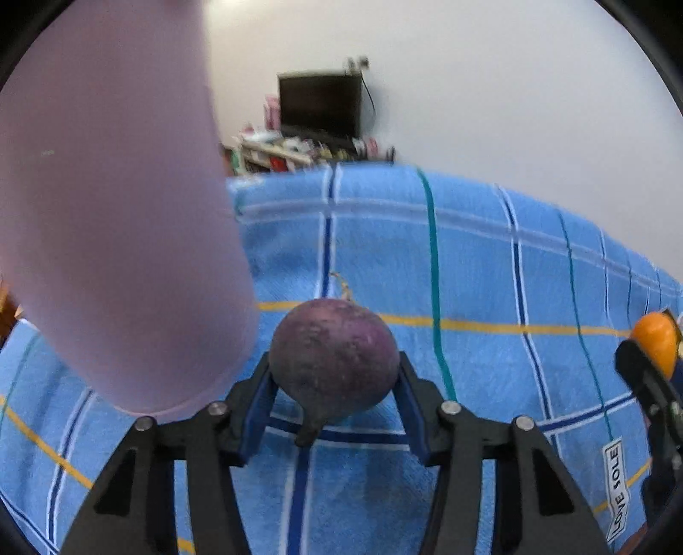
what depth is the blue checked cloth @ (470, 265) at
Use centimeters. Approximately 17.2 centimeters.
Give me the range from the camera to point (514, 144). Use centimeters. Approximately 85.4 centimeters.
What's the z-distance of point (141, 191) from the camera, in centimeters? Approximately 6.1 centimeters.
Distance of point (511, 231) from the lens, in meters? Approximately 0.177 meters.
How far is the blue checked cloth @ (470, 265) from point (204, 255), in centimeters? Approximately 16.9 centimeters.
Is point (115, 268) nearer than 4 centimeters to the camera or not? No.
